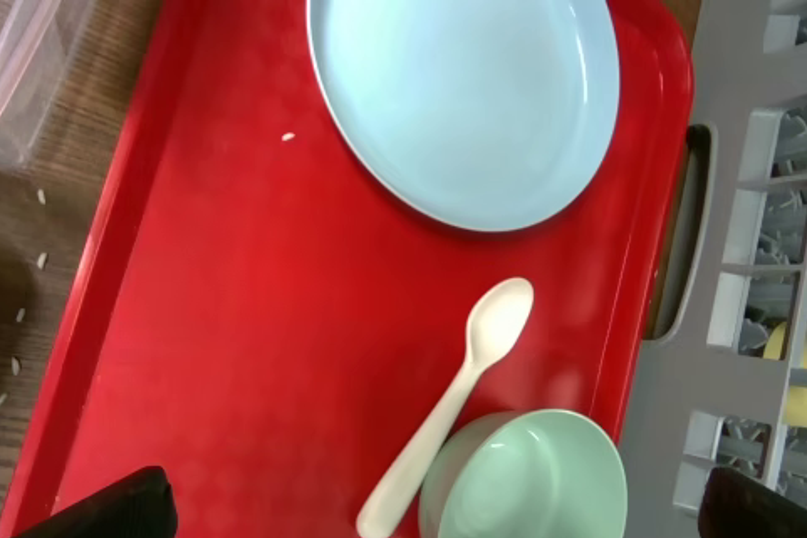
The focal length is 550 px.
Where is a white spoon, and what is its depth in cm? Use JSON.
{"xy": [502, 309], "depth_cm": 29.9}
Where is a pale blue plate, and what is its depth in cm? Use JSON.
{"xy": [468, 82], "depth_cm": 29.4}
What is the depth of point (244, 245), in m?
0.246
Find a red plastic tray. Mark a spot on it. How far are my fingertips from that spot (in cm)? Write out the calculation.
Where the fingertips would meet: pixel (436, 495), depth: about 9.5 cm
Red plastic tray: pixel (260, 344), depth: about 25.1 cm
Ahead = object depth - fingertip depth = 25.1 - 9.5 = 15.6 cm
Right of the fingertips: about -8.3 cm
Down from the fingertips: about -1.5 cm
Distance = sqrt(ahead^2 + right^2 + down^2) = sqrt(15.6^2 + (-8.3)^2 + (-1.5)^2) = 17.7 cm
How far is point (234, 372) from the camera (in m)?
0.246
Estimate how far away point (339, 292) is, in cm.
26.7
